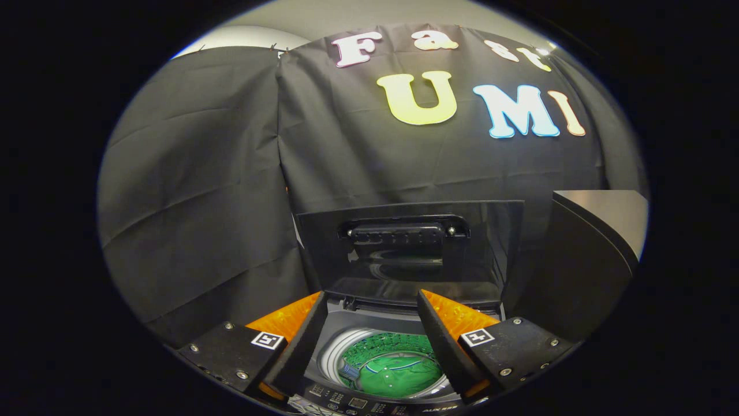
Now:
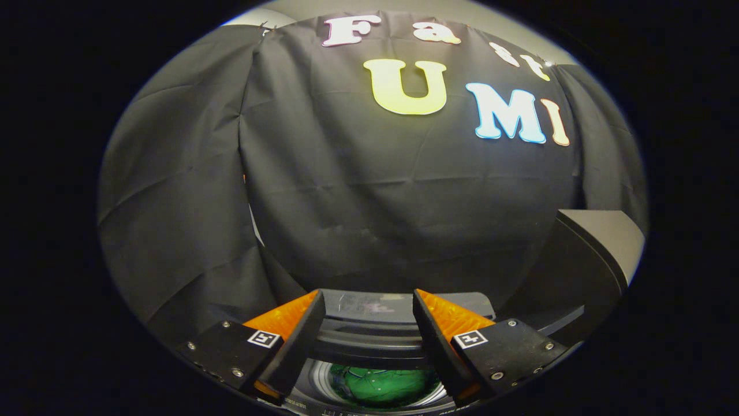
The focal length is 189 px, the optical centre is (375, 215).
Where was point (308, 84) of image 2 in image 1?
[331, 106]
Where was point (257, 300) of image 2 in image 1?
[292, 295]
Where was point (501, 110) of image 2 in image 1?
[510, 109]
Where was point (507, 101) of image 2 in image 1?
[514, 99]
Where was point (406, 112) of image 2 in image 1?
[422, 122]
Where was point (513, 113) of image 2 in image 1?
[522, 110]
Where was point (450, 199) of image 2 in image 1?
[472, 200]
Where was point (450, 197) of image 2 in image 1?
[472, 199]
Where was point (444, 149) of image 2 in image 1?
[461, 153]
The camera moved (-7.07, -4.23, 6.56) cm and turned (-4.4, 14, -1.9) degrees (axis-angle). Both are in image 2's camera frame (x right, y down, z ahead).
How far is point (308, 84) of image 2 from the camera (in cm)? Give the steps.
In image 1: (331, 106)
Lens distortion: too large to triangulate
Depth ≈ 49.3 cm
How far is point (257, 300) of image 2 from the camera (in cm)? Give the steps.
In image 1: (292, 295)
Lens distortion: too large to triangulate
Depth ≈ 52.6 cm
